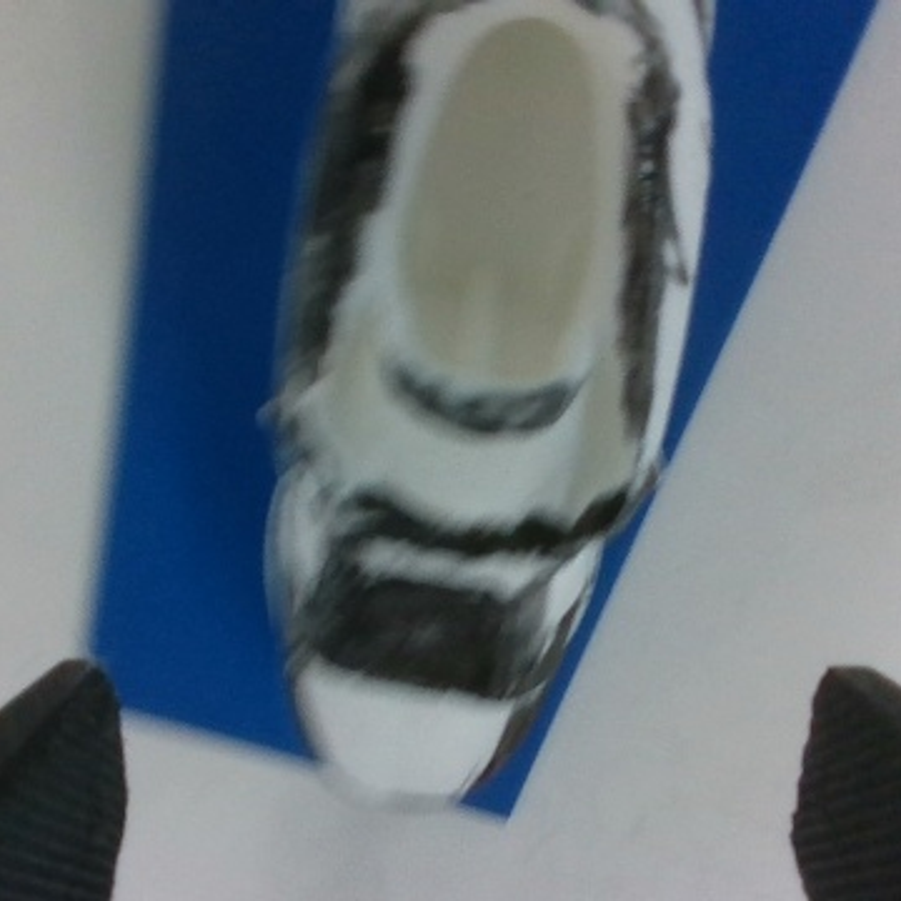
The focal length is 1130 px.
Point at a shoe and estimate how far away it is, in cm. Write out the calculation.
Pixel: (436, 579)
Endpoints: (280, 364), (664, 420)
Size in the image = √((664 - 280)² + (420 - 364)²) = 388 px
Actual size ≈ 5.8 cm
Depth = focal length · actual size / size in the image = 1130 · 5.8 / 388 = 16.9 cm
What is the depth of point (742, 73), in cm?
17.9
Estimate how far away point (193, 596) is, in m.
0.23
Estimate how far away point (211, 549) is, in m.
0.22
